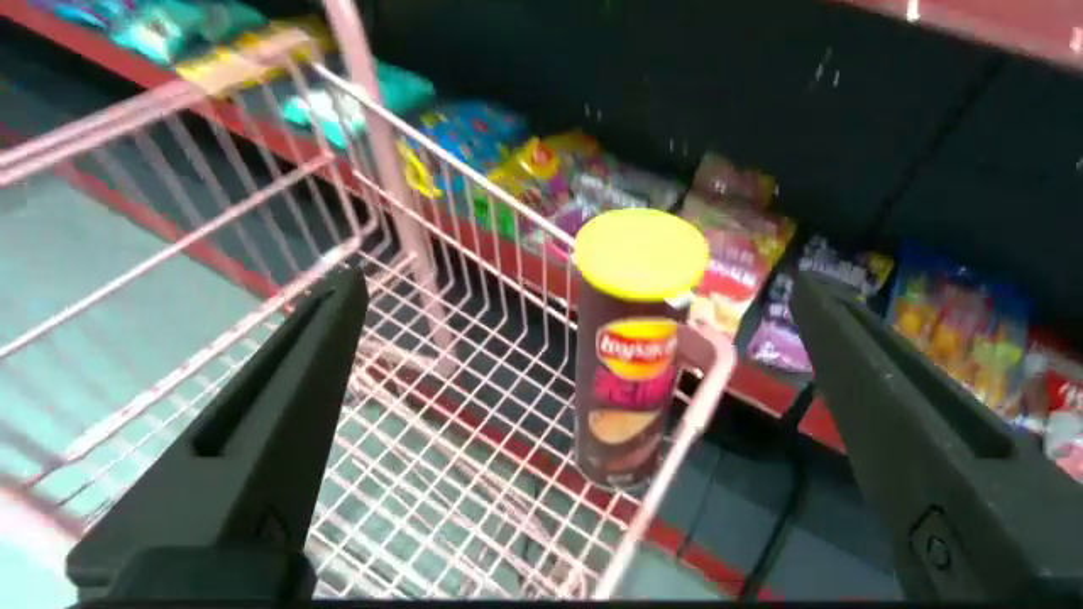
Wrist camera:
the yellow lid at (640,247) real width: 7 cm
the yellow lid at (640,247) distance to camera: 29 cm
